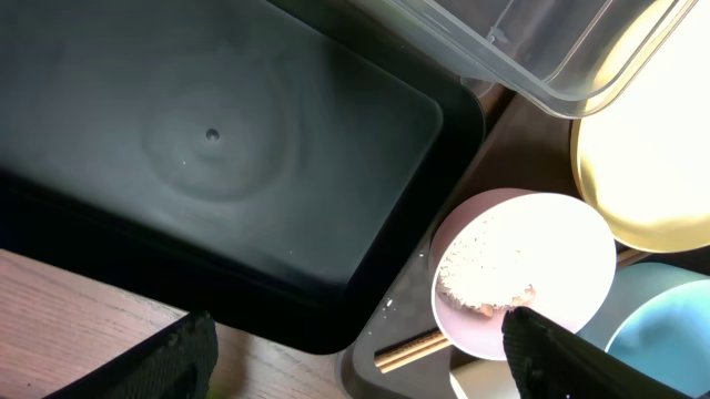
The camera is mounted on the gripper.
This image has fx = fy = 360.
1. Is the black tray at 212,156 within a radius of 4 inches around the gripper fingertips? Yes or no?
No.
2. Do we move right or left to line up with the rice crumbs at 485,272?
right
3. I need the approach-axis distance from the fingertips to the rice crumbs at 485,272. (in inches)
5.4
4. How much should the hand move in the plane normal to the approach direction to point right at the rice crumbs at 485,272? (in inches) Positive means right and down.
3.6, 3.4
